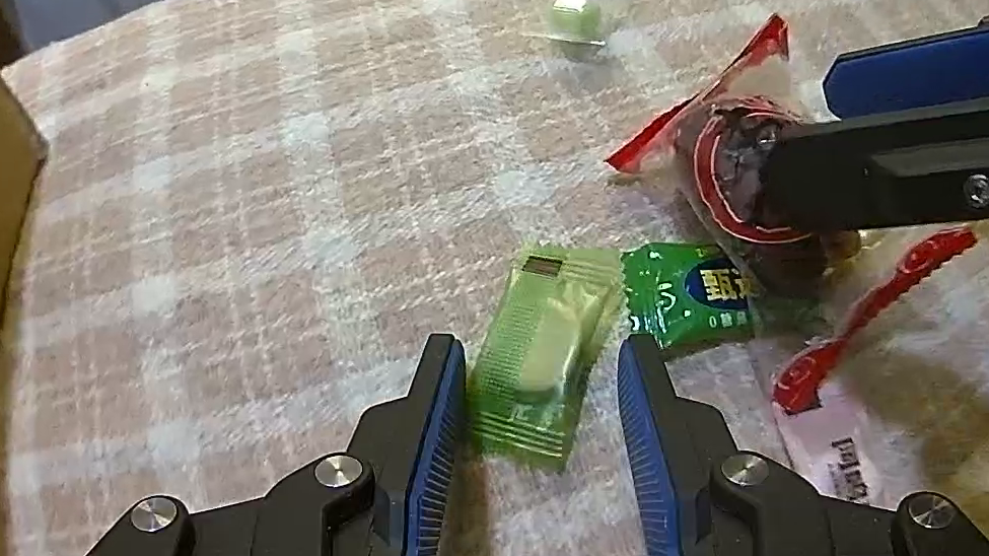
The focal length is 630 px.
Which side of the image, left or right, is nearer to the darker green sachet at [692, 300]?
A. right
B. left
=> A.
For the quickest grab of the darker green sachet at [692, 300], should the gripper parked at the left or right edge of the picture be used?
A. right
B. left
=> A.
